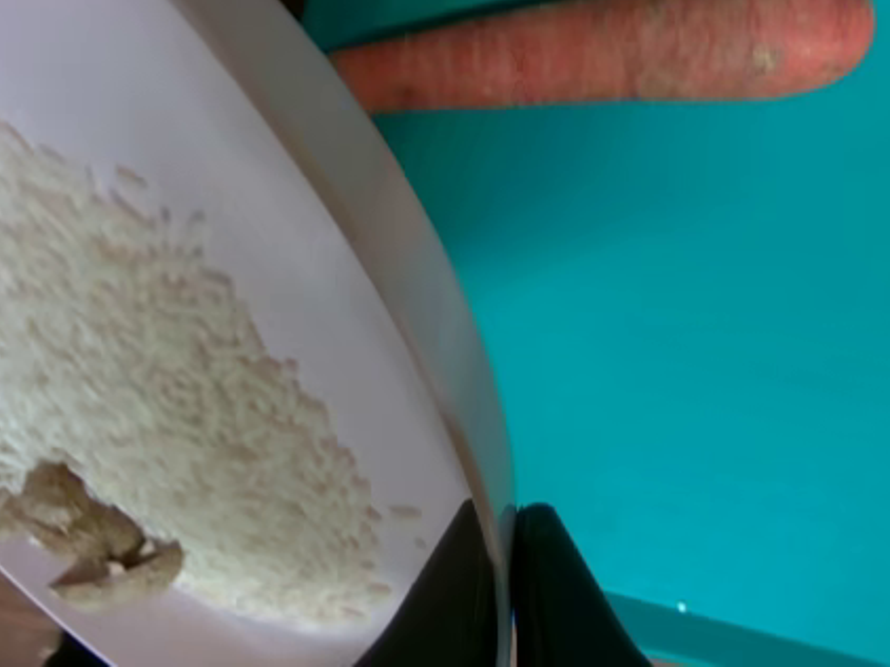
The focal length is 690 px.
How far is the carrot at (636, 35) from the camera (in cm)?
14.7
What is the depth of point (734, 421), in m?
0.233
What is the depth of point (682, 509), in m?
0.257
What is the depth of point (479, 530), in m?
0.080
